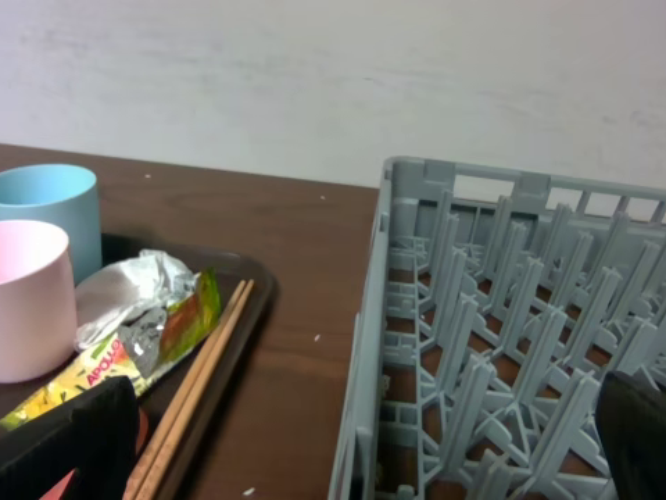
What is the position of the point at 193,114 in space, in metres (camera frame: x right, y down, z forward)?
(-0.179, -0.175, 0.594)

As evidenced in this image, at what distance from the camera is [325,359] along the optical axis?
1.100 feet

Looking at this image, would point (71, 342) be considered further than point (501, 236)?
No

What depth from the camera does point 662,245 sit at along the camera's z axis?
0.376 metres

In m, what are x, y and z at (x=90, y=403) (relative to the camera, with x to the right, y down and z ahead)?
(-0.038, 0.024, 0.074)

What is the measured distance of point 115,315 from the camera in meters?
0.324

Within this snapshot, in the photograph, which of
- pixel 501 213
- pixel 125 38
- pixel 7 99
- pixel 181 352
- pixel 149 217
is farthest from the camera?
pixel 7 99

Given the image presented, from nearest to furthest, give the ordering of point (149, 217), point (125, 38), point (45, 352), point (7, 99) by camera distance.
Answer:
point (45, 352) → point (149, 217) → point (125, 38) → point (7, 99)

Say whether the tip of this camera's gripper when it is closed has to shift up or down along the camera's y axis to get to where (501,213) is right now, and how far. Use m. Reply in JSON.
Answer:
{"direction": "up", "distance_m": 0.070}

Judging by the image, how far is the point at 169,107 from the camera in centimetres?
59.5

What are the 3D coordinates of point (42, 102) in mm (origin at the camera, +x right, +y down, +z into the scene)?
(-378, -193, 615)

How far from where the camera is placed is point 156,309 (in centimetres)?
31.2

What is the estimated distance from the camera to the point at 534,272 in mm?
304

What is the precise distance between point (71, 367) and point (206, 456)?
9.9cm

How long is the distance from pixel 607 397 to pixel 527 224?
37.3 centimetres

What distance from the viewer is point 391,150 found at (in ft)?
1.915

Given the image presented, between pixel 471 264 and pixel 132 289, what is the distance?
0.972 feet

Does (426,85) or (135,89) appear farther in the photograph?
(135,89)

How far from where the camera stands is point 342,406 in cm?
29.8

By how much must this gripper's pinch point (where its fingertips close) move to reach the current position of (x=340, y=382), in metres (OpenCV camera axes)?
(-0.002, 0.058, 0.221)

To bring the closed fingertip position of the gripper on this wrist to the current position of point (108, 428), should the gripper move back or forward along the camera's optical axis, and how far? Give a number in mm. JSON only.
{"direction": "back", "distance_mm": 17}

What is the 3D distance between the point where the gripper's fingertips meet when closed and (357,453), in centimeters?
8.1

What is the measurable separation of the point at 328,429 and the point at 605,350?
23.1cm

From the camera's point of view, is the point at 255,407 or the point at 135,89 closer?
the point at 255,407

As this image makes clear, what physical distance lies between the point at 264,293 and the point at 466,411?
0.691ft

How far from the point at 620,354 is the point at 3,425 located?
1.286ft

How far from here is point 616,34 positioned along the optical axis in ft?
1.579
